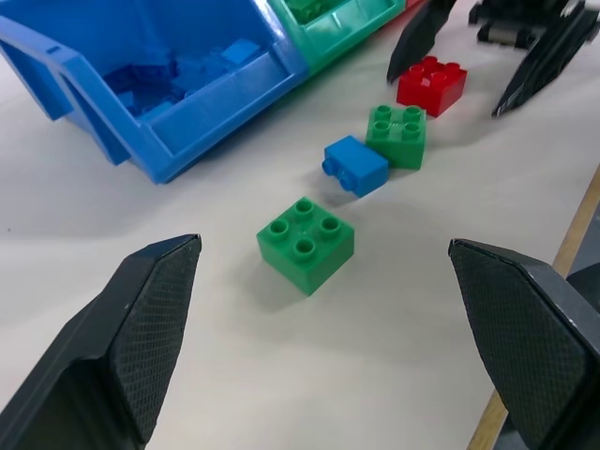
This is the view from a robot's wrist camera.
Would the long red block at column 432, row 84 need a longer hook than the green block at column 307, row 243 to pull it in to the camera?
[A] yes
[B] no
[A] yes

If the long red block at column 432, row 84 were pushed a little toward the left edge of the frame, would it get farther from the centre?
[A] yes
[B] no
[B] no

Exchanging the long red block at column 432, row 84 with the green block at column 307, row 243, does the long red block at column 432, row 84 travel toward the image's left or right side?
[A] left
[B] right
[A] left

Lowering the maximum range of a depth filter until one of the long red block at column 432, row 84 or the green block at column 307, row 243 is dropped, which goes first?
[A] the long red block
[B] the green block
[A] the long red block

